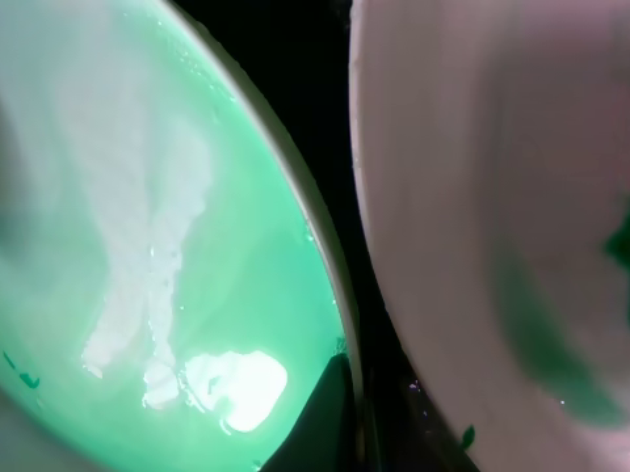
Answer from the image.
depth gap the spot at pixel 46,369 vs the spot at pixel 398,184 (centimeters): 8
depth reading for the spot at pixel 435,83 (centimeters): 7
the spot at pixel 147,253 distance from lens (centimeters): 11
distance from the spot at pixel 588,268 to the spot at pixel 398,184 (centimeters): 4
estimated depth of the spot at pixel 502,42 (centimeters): 7
